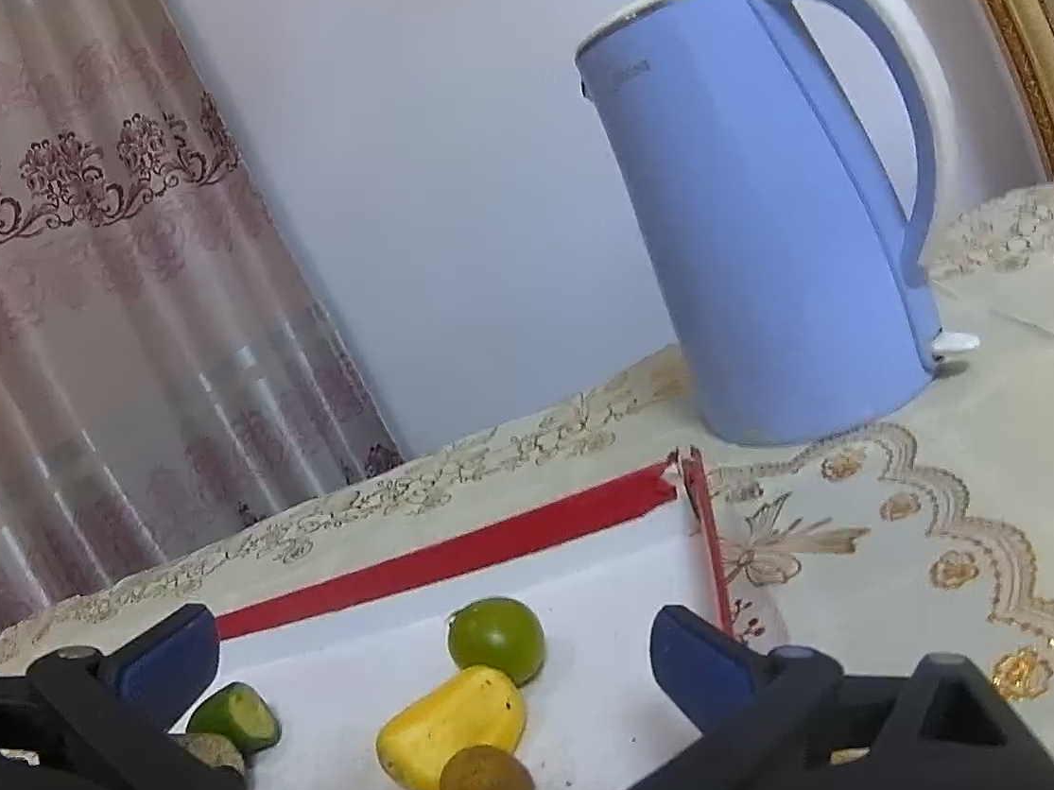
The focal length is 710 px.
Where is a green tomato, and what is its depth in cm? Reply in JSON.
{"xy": [494, 632], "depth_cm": 24.1}
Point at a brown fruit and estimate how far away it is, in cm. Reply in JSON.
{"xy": [479, 773], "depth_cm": 18.2}
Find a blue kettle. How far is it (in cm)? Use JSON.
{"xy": [784, 249], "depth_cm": 29.3}
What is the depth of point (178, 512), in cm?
112.1
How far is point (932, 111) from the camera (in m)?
0.22
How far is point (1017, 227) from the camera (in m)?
0.40
